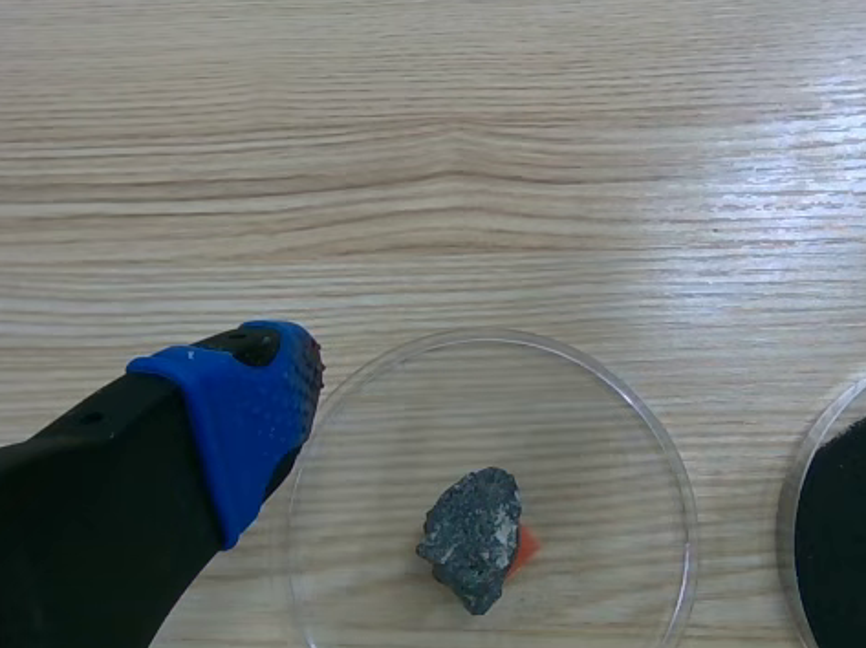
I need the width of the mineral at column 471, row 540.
It measures about 0.8 in.
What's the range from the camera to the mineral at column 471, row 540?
The mineral at column 471, row 540 sits about 5.9 in away.
